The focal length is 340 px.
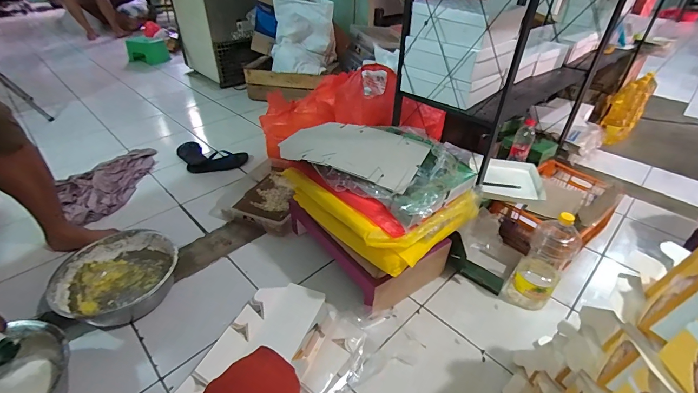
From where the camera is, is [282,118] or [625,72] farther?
[625,72]

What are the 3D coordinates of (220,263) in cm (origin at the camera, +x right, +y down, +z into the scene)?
(-39.9, 20.9, 105.7)

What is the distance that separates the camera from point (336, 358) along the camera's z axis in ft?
2.677

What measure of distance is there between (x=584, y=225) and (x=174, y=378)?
1.152 m

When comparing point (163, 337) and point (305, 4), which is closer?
point (163, 337)

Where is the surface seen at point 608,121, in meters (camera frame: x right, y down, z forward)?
(1.309, -0.377, 1.717)

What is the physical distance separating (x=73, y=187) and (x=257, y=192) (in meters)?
0.666

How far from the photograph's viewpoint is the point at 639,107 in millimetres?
1667

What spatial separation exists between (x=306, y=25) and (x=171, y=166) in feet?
3.394

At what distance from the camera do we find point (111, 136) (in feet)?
5.367

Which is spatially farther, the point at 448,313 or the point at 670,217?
the point at 670,217

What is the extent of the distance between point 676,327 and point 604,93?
1720 mm

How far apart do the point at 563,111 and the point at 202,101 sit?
2084mm

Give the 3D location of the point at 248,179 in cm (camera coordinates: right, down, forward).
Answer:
(-40.6, -6.9, 137.3)

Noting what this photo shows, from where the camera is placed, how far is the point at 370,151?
91.9 cm

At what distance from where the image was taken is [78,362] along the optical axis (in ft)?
2.632

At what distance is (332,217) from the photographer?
2.929 feet

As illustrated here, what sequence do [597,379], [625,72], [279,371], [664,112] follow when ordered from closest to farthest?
[279,371] → [597,379] → [625,72] → [664,112]

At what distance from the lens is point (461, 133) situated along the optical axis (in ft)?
5.142

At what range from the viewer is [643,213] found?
128.2 centimetres

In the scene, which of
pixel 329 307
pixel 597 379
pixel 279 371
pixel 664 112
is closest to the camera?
pixel 279 371

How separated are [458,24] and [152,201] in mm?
1175

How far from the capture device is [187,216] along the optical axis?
1.230m
